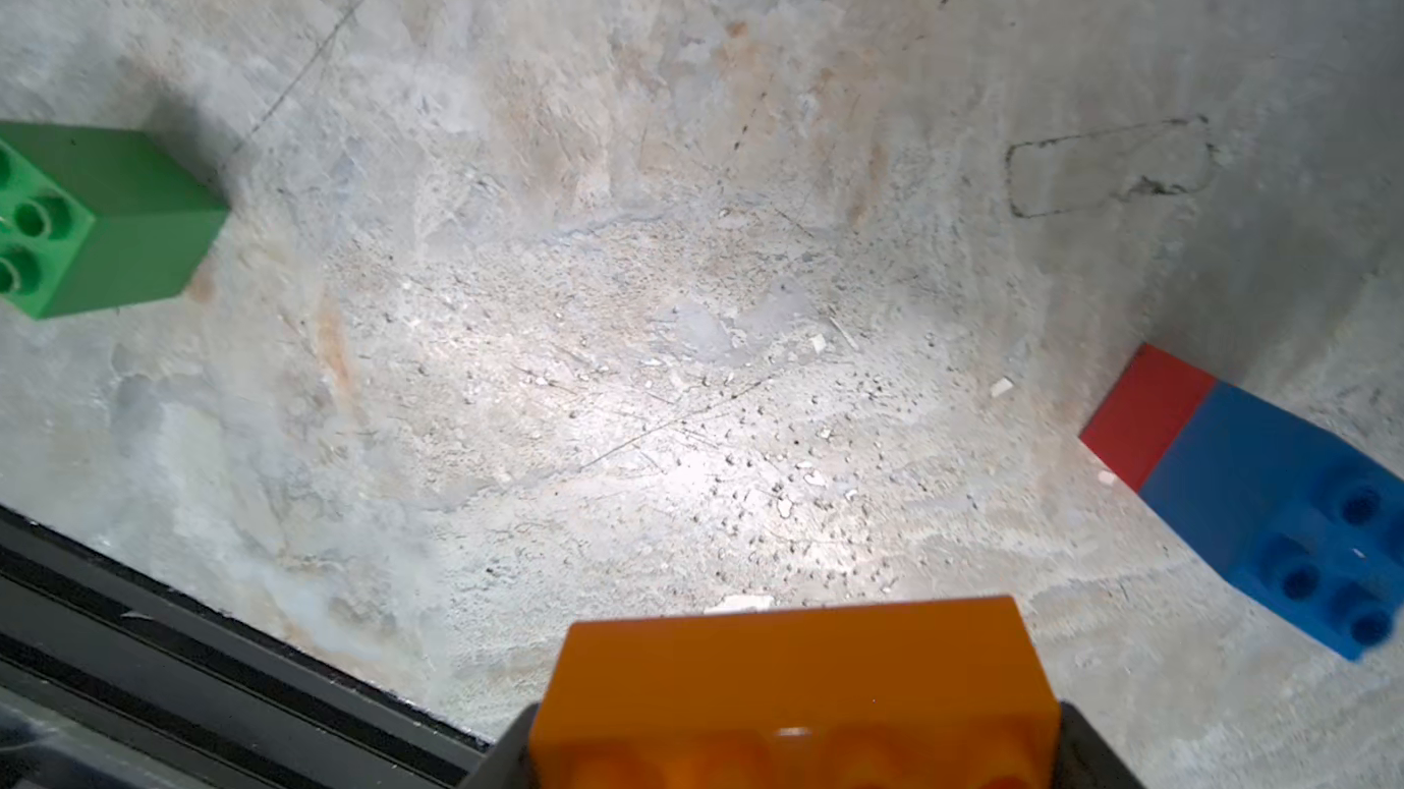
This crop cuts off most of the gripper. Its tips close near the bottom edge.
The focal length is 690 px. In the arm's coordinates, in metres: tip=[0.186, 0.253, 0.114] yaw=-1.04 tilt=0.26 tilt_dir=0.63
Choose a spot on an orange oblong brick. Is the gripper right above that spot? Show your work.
Orange oblong brick: at (788, 681)
Spot straight below the gripper: (793, 745)
Gap right in the picture ≈ 0.000 m
Gap up in the picture ≈ 0.014 m
Picture right, in the arm's axes = (cos(yaw), sin(yaw)) = (cos(-1.04), sin(-1.04)) = (0.506, -0.862)
Picture up, in the arm's axes = (-sin(yaw), cos(yaw)) = (0.862, 0.506)
Move = gap right · picture right + gap up · picture up = 0.000 · (0.506, -0.862) + 0.014 · (0.862, 0.506) = (0.012, 0.007) m
New position = tip + move = (0.186, 0.253) + (0.012, 0.007) = (0.198, 0.260) m
Distance to move = √(0.012² + 0.007²) = 0.014 m
Lined up (within 0.02 m)? 0.014 < 0.02, so yes
